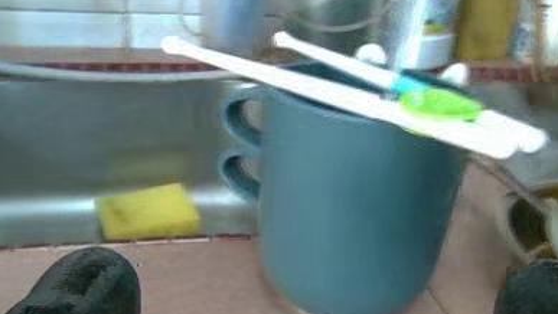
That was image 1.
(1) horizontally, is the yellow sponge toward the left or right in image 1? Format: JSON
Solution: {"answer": "left"}
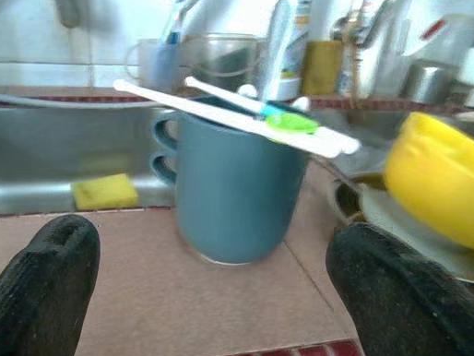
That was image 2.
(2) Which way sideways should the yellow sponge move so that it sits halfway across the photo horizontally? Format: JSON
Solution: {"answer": "right"}
